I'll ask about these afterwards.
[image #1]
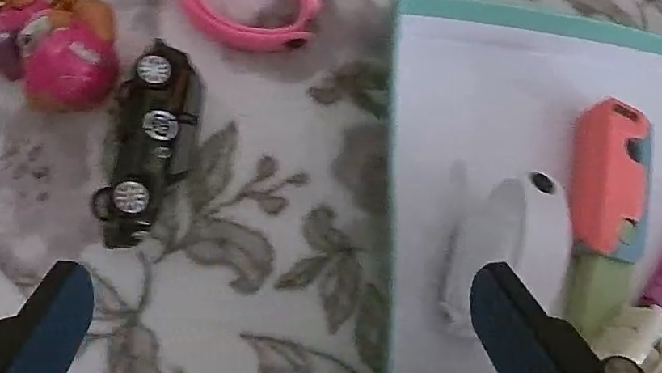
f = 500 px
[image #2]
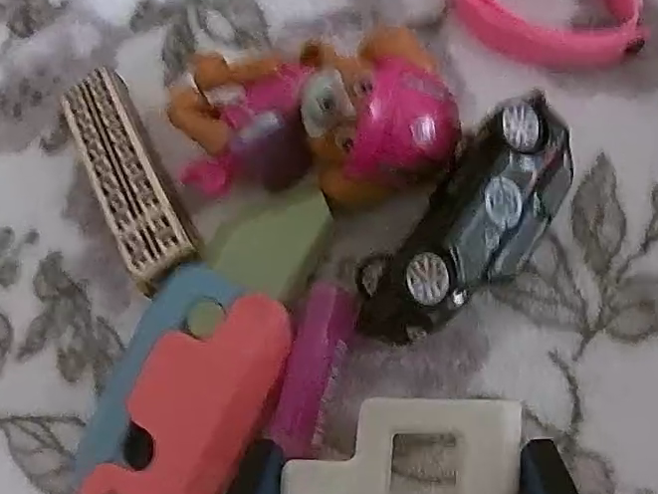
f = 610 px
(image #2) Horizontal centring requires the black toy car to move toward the left.
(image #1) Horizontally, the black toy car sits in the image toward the left.
